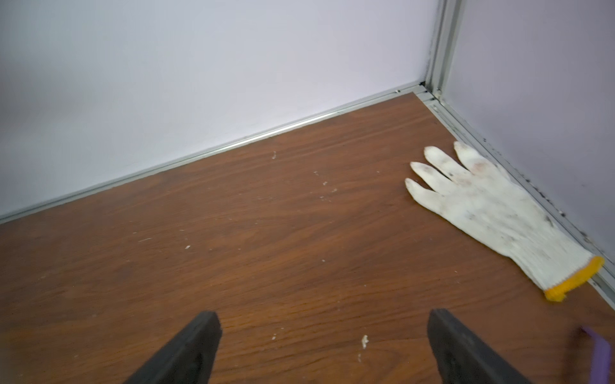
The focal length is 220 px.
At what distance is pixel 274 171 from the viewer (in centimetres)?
40.6

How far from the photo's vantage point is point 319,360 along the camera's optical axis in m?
0.219

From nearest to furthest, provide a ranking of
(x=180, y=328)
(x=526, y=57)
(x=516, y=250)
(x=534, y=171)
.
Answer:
1. (x=516, y=250)
2. (x=180, y=328)
3. (x=526, y=57)
4. (x=534, y=171)

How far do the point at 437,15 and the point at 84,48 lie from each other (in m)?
0.575

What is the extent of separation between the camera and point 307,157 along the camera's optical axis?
1.347 ft

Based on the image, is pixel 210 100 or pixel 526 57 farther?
pixel 210 100

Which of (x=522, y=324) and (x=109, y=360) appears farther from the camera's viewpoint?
(x=109, y=360)

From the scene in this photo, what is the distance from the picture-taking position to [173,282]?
0.306m

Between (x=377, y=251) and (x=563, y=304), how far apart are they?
0.178 metres

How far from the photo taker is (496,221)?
0.264 metres

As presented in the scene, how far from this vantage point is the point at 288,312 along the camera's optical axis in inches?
9.92

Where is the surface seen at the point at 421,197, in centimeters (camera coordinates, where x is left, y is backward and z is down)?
(-15.2, -30.3, 0.6)

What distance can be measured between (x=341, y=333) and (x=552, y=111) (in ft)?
1.268

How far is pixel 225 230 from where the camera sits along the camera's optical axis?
1.120 feet

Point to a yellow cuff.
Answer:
(577, 278)

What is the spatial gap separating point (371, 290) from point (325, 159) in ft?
0.732

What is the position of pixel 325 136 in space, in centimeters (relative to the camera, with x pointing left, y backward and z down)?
(-2.7, -43.7, -10.6)

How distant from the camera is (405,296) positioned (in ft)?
0.782
